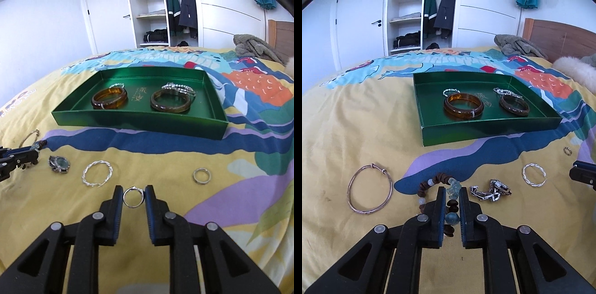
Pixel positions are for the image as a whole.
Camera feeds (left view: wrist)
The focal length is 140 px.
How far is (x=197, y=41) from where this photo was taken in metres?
1.235

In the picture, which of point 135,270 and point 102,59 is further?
point 102,59

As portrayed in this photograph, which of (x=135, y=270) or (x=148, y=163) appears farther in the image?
(x=148, y=163)

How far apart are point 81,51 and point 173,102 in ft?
8.240

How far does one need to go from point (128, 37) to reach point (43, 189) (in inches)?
93.34

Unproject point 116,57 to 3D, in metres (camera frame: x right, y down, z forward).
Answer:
(-0.154, -0.485, 0.623)

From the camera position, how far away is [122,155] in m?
0.178

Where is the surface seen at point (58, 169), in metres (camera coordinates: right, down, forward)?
(-0.125, 0.032, 0.167)

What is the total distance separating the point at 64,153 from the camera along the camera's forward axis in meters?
0.187

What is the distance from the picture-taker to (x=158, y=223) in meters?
0.072

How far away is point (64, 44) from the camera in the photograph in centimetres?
142.1

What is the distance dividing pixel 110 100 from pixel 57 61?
2114mm

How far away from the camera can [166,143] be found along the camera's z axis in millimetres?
185

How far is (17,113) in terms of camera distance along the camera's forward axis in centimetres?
34.3

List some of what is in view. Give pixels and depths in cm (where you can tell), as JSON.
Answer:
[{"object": "green tray", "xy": [136, 123], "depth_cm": 19.8}, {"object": "twisted silver bangle", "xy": [97, 173]}, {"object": "amber bangle", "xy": [109, 99]}, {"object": "thin silver ring", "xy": [133, 197]}, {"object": "band ring", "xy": [202, 175]}, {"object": "dark bangle", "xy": [170, 101]}]

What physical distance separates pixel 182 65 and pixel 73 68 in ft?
1.926

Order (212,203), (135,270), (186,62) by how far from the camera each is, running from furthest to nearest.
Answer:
(186,62), (212,203), (135,270)

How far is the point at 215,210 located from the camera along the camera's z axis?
116 millimetres
